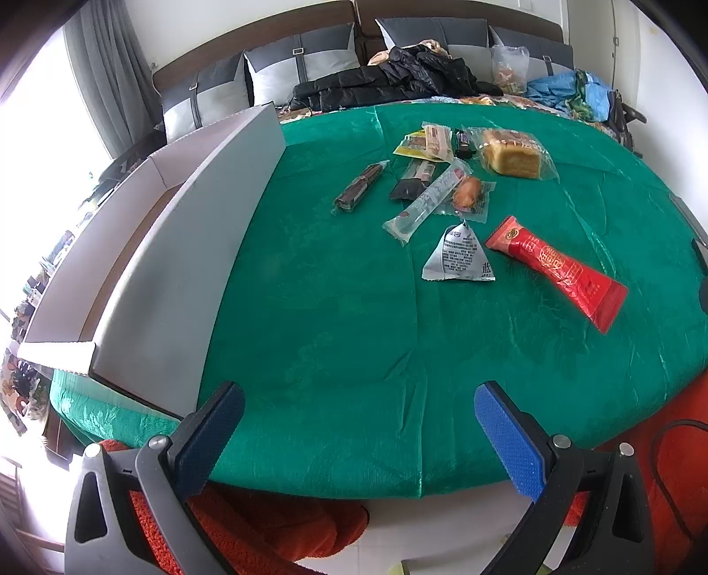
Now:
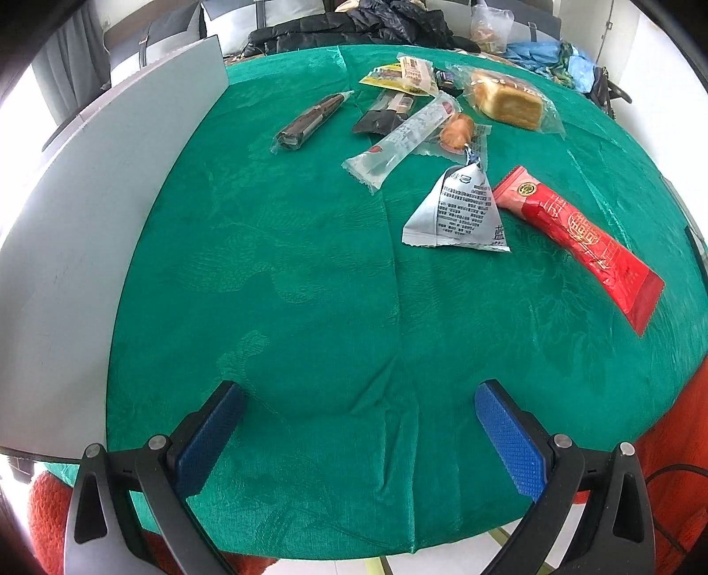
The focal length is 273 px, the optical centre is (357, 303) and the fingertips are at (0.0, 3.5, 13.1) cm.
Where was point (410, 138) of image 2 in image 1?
[429, 203]
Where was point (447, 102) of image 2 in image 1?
[459, 168]
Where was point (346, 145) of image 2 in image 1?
[385, 209]
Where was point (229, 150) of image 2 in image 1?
[298, 210]
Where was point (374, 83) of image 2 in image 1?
[405, 153]
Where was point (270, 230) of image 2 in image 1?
[334, 270]
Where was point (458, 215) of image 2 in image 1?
[456, 258]
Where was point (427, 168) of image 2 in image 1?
[441, 225]
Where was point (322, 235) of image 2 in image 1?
[370, 274]
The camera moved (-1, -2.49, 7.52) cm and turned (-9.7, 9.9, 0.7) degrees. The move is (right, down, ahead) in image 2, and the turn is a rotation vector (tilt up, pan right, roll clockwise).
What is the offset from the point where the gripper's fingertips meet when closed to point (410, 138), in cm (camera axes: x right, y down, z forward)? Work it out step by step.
Same point in image 1: (429, 203)
Lens distortion: large, but it mostly cancels out here
Corrected for the turn = (429, 203) rotated by (9.7, -9.9, -0.7) degrees = (382, 150)
Parallax in x = 382 - 410 = -28 px
Pixels from centre = 382 - 357 = 25 px
Depth = (focal length · move right - pixels from centre · move ahead) / parallax = (273 · (-1) - 25 · 7.52) / (-28) = (-273 - 188) / (-28) = -461 / (-28) = 16.5 cm
Right of the camera ≈ 3.8 cm
Down from the camera ≈ -11.7 cm
From the fingertips = (right, down, depth) - fingertips = (3.8, -11.7, 16.5) - (0.0, 3.5, 13.1) = (3.8, -15.2, 3.4) cm
Between the fingers? no
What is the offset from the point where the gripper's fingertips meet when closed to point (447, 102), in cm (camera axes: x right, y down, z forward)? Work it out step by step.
Same point in image 1: (459, 168)
Lens distortion: too large to triangulate
Depth by eye ≈ 18.0 cm
Right of the camera ≈ 7.8 cm
Down from the camera ≈ -17.6 cm
From the fingertips = (right, down, depth) - fingertips = (7.8, -17.6, 18.0) - (0.0, 3.5, 13.1) = (7.8, -21.1, 4.9) cm
Between the fingers? no
